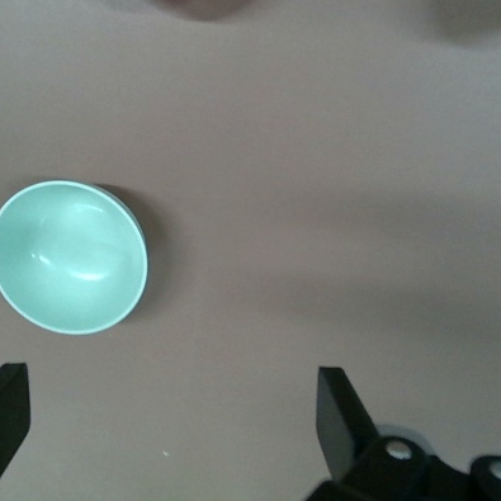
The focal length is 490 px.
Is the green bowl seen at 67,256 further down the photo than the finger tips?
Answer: no
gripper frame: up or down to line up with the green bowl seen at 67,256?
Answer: down
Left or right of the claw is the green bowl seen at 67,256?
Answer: left
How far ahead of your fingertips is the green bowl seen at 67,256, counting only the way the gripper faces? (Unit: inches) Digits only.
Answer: 11.5
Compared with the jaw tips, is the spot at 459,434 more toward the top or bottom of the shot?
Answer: bottom
